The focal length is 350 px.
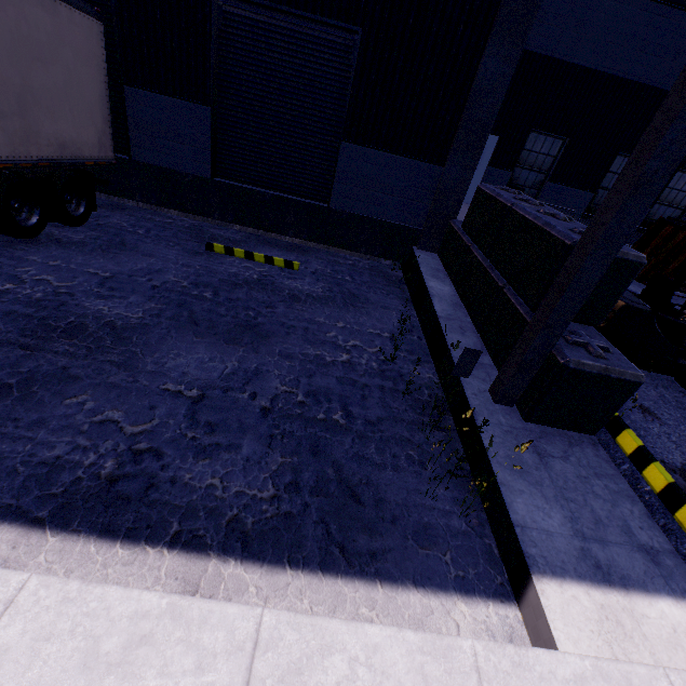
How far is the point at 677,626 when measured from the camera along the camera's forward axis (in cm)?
261

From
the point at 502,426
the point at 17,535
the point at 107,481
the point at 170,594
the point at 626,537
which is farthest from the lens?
the point at 502,426

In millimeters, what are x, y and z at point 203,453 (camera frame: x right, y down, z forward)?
(-1342, 1061, 3327)

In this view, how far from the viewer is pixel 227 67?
7.58 m

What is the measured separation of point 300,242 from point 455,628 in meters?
9.95

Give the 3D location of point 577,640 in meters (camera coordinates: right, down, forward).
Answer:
(1.62, 2.05, 2.38)

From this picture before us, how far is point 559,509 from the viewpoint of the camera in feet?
10.7

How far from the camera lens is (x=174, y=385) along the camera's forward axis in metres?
4.03

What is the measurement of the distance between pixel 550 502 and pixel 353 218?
7639 mm

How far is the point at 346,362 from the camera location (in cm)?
525

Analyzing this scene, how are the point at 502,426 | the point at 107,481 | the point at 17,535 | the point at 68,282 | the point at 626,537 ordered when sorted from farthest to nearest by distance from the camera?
the point at 68,282 → the point at 502,426 → the point at 626,537 → the point at 107,481 → the point at 17,535

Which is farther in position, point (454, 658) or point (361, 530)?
point (361, 530)

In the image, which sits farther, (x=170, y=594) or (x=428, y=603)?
(x=428, y=603)

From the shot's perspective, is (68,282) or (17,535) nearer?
(17,535)

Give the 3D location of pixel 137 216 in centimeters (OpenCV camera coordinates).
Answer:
(-536, -330, 903)

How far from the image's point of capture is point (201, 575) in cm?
246

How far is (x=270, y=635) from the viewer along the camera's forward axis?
186cm

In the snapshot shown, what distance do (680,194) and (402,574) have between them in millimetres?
18753

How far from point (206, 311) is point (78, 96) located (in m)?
5.39

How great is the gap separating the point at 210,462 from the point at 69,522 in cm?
106

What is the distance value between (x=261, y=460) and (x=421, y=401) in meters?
2.40

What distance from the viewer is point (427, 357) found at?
5963 millimetres

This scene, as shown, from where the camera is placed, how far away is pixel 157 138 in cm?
823
